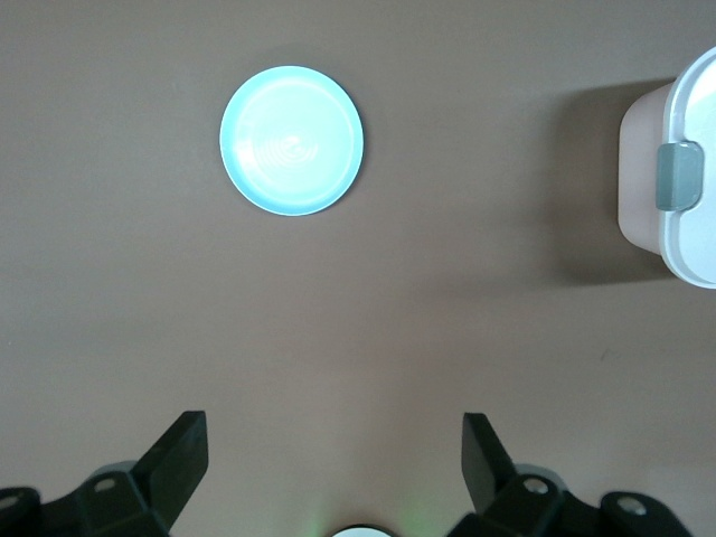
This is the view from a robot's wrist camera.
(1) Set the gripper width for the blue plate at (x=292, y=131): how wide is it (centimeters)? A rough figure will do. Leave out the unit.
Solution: 18
